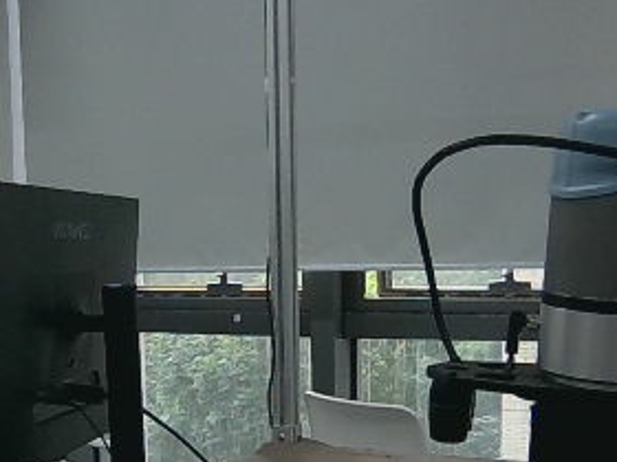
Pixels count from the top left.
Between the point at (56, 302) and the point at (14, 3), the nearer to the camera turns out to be the point at (56, 302).
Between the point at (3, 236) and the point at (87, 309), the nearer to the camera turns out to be the point at (3, 236).
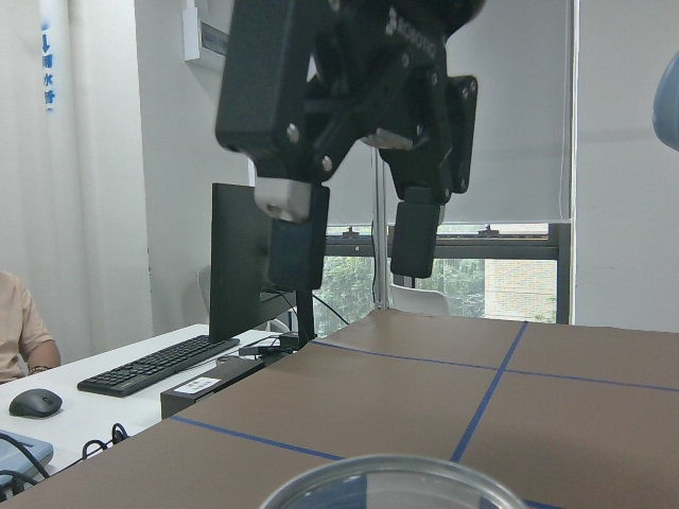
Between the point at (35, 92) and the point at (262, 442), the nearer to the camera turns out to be the point at (262, 442).
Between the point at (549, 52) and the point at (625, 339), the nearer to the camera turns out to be the point at (625, 339).
